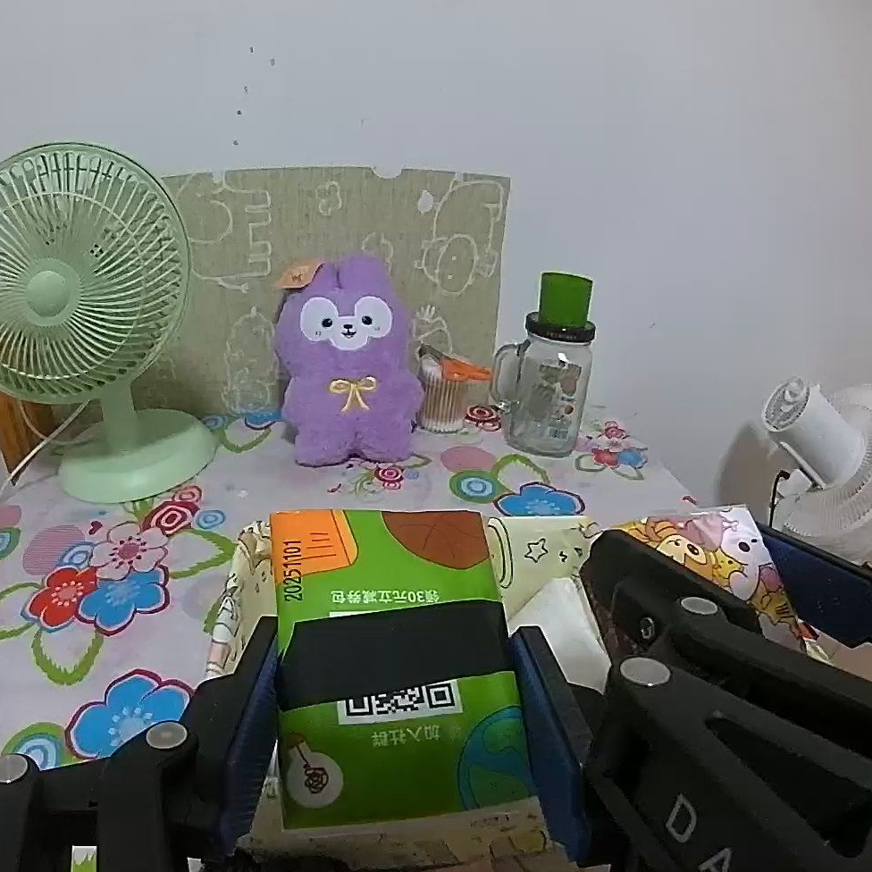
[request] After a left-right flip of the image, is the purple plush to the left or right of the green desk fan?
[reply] left
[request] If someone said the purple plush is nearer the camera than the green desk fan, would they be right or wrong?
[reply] wrong
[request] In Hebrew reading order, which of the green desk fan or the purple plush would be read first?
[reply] the purple plush
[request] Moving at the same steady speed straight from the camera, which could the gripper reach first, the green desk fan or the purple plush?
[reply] the green desk fan
